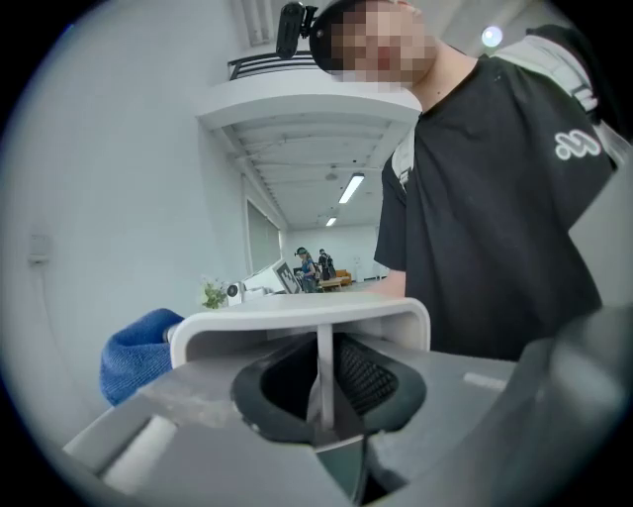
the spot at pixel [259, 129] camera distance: 1.33 metres.
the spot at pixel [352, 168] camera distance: 2.26 metres.
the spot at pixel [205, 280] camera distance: 0.59 metres.
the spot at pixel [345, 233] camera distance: 4.23 metres.
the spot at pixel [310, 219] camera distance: 4.46 metres.
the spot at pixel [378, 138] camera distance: 1.62 metres.
